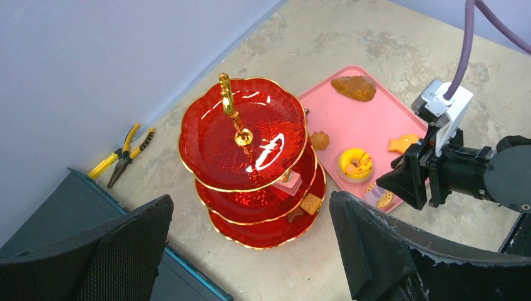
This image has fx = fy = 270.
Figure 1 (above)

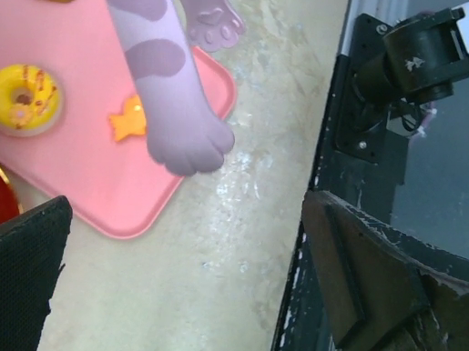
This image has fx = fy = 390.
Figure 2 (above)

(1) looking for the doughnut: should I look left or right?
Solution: left
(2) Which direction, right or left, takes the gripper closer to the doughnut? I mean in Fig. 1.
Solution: right
